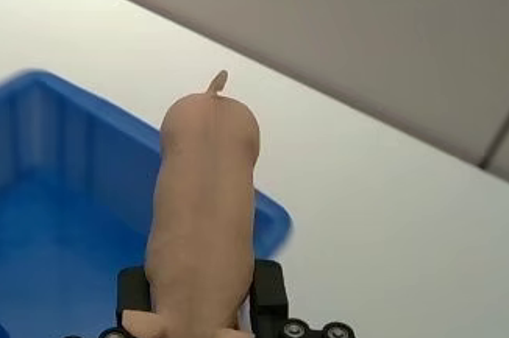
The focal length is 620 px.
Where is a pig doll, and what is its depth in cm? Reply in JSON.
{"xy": [205, 209], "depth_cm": 16.4}
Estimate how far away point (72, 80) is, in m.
0.47
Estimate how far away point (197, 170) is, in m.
0.17
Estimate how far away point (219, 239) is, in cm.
16.2
